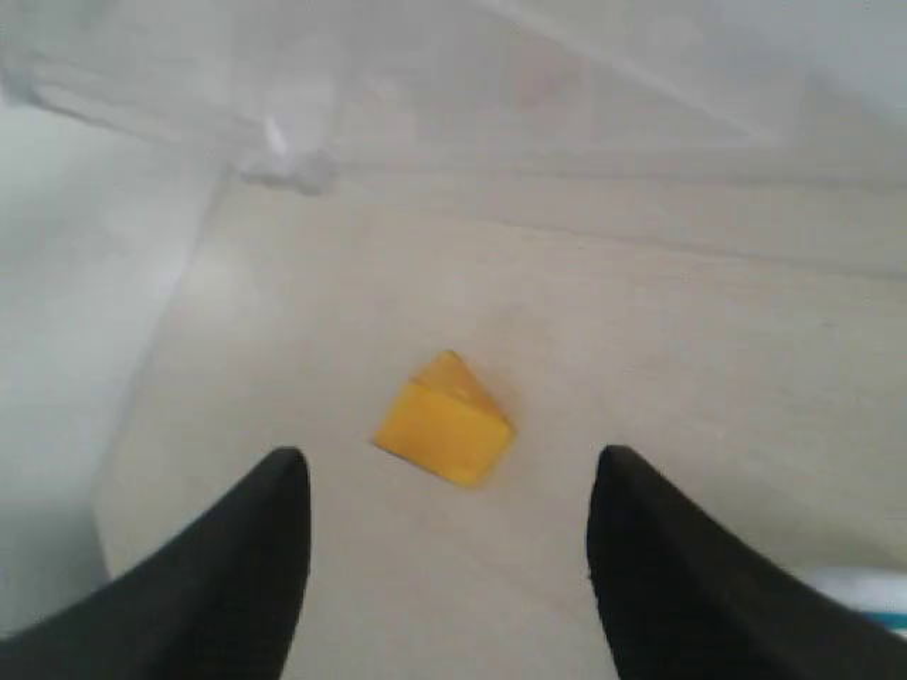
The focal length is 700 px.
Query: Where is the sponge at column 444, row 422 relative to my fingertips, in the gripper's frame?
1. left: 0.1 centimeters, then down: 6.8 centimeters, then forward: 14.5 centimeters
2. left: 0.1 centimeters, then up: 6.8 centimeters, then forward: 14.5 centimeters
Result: 1
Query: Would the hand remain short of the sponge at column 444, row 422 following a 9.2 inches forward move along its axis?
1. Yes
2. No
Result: 2
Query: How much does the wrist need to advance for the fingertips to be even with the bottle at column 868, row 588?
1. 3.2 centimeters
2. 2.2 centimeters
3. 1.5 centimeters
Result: 1
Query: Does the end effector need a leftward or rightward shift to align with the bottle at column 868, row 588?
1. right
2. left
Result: 1
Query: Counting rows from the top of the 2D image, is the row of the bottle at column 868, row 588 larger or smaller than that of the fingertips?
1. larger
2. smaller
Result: 1
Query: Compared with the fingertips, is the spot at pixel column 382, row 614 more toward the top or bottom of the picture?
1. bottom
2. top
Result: 1
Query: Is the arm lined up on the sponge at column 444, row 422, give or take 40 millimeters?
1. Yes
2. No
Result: 2
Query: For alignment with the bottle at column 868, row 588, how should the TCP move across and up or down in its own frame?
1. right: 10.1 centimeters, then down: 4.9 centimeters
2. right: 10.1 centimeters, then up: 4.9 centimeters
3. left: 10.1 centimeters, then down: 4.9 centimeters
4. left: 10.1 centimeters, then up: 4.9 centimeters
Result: 1
